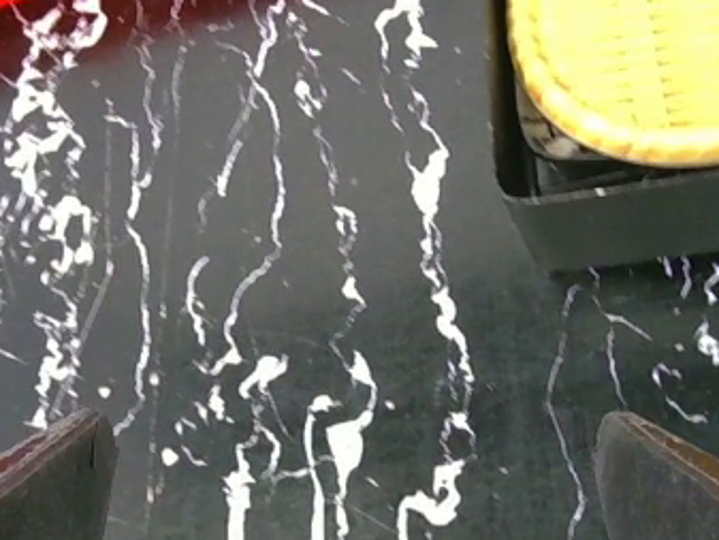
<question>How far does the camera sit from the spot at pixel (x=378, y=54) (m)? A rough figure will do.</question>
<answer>0.38 m</answer>
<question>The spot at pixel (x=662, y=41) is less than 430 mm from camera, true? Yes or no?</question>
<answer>Yes</answer>
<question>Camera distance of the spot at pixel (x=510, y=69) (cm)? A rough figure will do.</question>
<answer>28 cm</answer>
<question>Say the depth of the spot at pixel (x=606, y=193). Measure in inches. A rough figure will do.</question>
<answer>9 in</answer>
